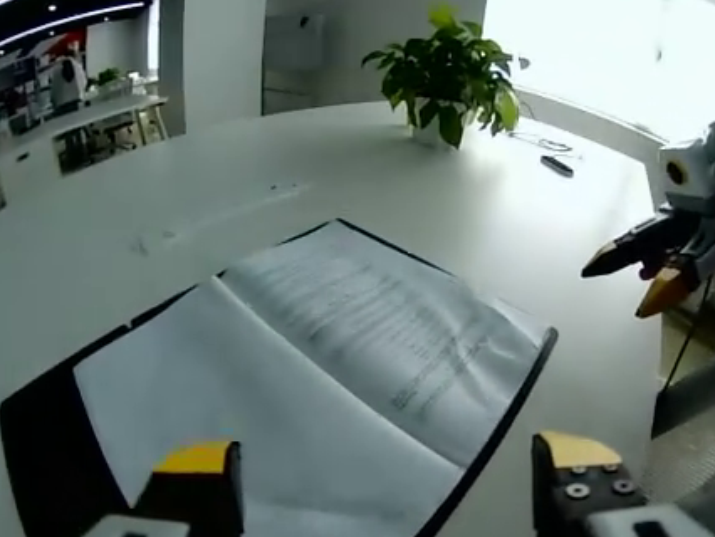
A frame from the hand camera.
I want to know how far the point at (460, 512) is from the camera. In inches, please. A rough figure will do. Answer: About 7 inches.
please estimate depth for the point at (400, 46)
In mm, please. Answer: About 797 millimetres.
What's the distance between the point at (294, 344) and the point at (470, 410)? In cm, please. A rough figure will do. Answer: About 15 centimetres.
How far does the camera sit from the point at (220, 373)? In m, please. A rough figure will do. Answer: About 0.26 metres.
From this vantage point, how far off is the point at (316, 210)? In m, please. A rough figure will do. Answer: About 0.51 metres.
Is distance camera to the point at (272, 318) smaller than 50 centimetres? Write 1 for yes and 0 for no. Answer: 1
